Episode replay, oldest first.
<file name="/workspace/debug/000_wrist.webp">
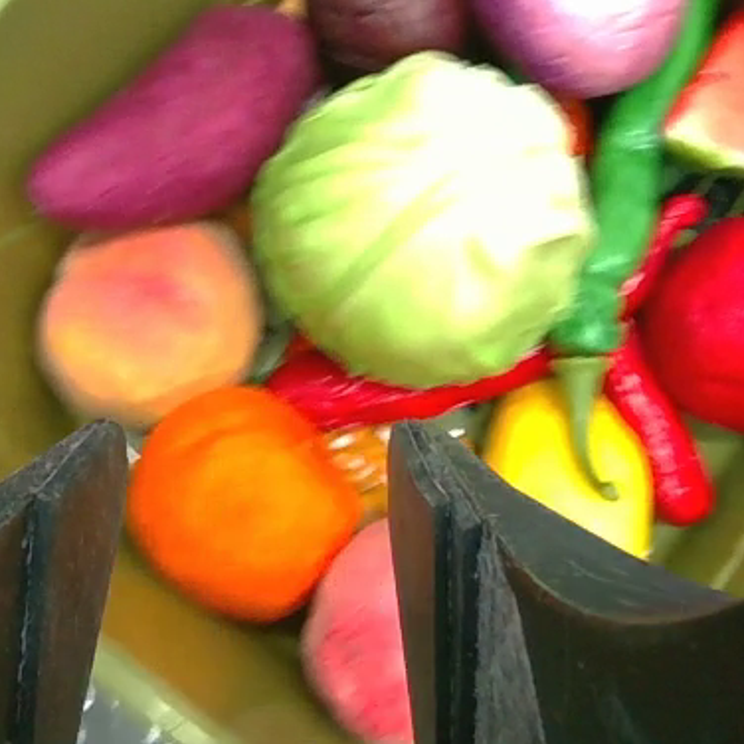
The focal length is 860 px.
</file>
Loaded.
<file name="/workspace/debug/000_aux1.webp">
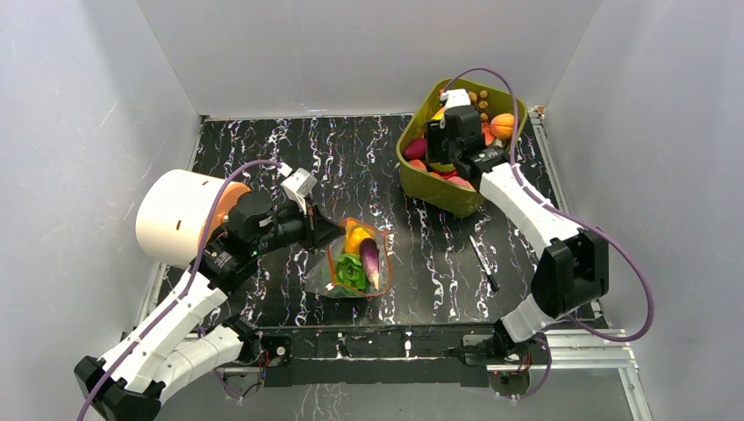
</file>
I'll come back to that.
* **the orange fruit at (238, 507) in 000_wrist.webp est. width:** 65 millimetres
